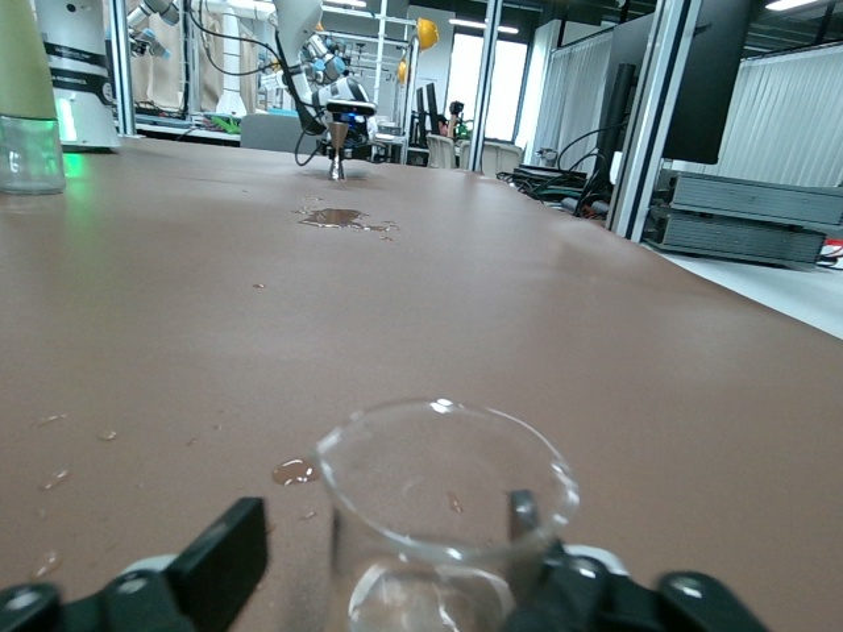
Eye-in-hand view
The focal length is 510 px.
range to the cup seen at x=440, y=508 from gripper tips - 20 millimeters
